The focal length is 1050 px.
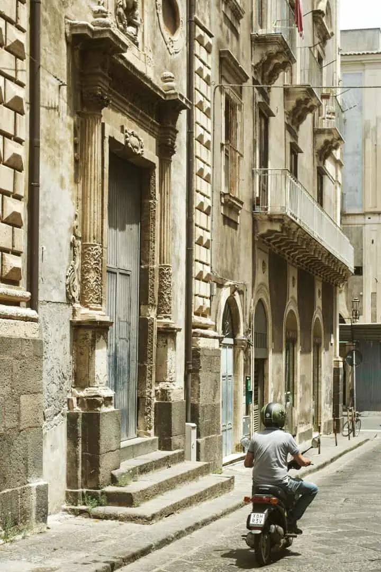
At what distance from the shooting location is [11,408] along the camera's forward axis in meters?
9.23

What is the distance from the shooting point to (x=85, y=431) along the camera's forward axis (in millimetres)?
11039

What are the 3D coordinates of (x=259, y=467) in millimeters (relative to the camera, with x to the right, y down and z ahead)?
(603, 1594, 9195)

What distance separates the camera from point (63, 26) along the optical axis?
1098cm

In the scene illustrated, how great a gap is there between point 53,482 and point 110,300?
2.96m

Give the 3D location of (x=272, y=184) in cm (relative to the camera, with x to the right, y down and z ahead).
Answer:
(160, -200, 2052)

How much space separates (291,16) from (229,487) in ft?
39.2

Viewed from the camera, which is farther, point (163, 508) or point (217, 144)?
point (217, 144)

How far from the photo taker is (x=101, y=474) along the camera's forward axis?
434 inches

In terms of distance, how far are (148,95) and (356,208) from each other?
3111 cm

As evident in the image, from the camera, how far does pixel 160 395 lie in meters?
14.1

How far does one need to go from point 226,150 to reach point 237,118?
36.2 inches

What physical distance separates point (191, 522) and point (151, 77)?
5.88 m

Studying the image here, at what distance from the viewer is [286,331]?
23812 mm

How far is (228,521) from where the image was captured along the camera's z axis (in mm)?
11773

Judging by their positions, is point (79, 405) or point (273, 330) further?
point (273, 330)

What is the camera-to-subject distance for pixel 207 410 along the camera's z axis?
15.5 m

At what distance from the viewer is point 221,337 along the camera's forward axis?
1681 cm

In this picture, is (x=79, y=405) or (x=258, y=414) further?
(x=258, y=414)

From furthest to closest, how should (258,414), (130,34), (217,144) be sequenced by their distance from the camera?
(258,414), (217,144), (130,34)

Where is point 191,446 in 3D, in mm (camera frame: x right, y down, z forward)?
(11, 2248, 14680)

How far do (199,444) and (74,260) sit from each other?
15.9 feet

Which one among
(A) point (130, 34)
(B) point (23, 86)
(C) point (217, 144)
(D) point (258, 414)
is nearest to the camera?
(B) point (23, 86)
